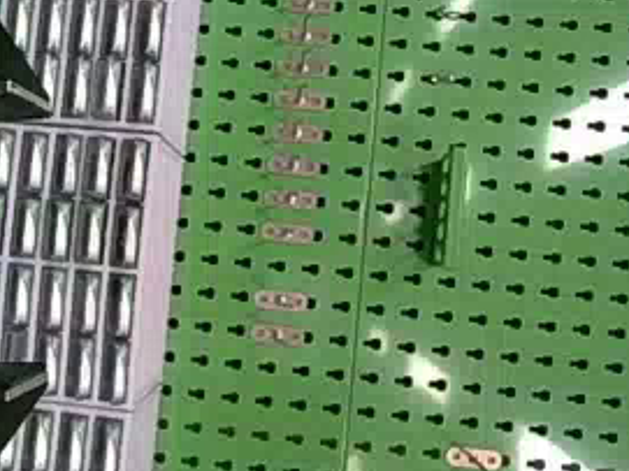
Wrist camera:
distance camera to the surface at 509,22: 0.782 m
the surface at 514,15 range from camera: 0.781 m
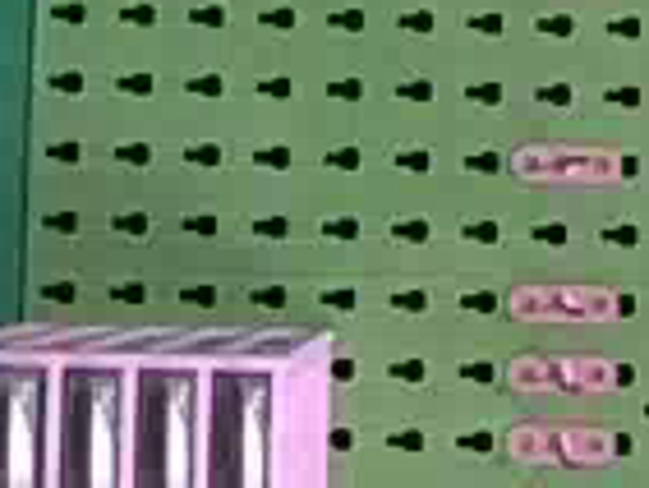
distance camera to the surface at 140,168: 0.750 m
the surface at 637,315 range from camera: 0.688 m
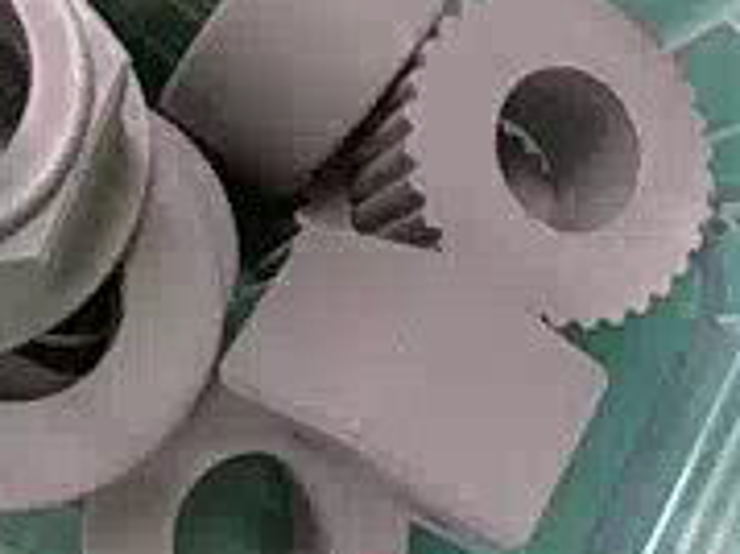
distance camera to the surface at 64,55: 0.166 m
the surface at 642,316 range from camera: 0.275 m
